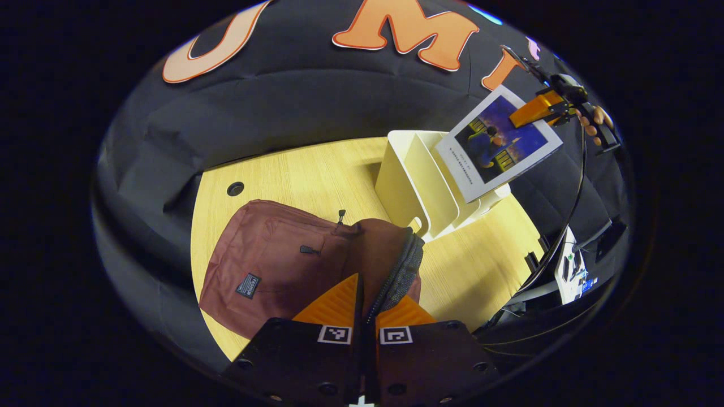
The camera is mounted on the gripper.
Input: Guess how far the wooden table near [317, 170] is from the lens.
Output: 49.8 centimetres
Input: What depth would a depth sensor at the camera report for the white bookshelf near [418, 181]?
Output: 43.4 centimetres
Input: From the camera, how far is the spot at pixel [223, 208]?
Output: 37.3 centimetres
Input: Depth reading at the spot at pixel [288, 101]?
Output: 33.2 centimetres
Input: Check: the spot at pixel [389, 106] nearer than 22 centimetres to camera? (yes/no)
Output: No
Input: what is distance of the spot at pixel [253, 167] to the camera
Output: 46.7 centimetres
